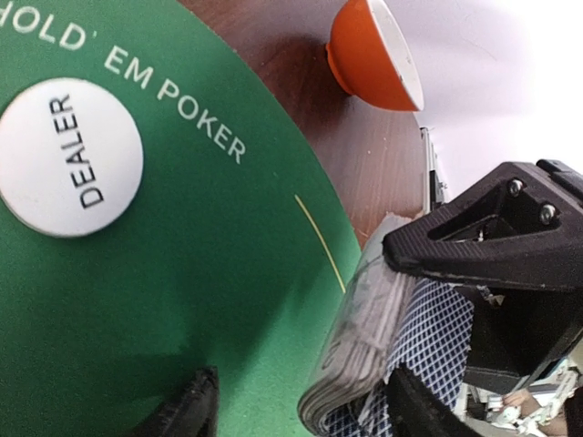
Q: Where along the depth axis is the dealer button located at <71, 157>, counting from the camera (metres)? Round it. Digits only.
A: 0.07
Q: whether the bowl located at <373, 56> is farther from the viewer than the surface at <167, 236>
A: yes
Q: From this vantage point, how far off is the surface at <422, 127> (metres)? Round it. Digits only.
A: 0.55
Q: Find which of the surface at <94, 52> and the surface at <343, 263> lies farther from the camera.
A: surface at <343, 263>
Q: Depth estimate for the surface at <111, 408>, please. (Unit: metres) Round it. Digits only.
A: 0.07
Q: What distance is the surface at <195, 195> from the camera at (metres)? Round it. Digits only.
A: 0.11
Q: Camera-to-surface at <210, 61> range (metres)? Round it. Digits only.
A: 0.12
